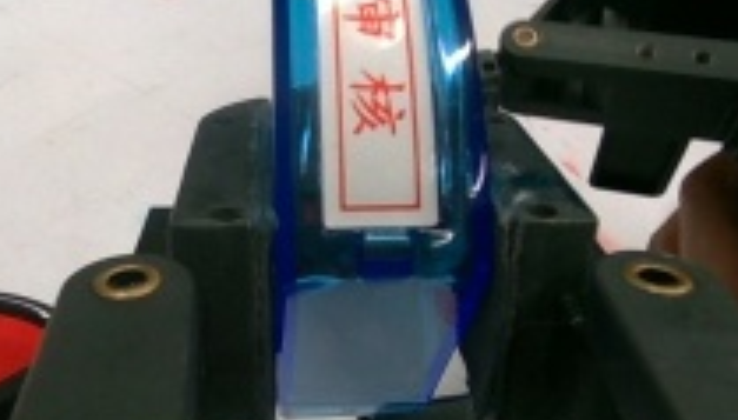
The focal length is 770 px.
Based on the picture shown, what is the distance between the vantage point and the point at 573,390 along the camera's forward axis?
8.9 cm

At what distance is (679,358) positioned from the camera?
0.07 metres

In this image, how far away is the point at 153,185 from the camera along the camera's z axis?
0.24 meters

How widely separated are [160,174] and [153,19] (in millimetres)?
95

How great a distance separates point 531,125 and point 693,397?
27.8 centimetres

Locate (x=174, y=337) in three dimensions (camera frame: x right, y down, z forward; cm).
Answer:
(-1.8, 1.2, 6.8)

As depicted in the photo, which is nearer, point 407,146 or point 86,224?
point 407,146

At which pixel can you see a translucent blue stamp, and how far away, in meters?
[376, 164], 0.090 meters

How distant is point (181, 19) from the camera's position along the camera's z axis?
0.32 m

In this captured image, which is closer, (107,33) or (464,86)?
(464,86)

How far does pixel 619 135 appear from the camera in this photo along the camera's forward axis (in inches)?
6.95

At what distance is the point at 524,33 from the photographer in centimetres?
15.9

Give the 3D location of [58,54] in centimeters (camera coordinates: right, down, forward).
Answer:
(-11.5, -5.7, 27.4)

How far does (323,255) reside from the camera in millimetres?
88

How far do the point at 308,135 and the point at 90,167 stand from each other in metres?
0.17

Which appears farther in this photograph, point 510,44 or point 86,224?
point 86,224

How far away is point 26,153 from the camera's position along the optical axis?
0.767 ft
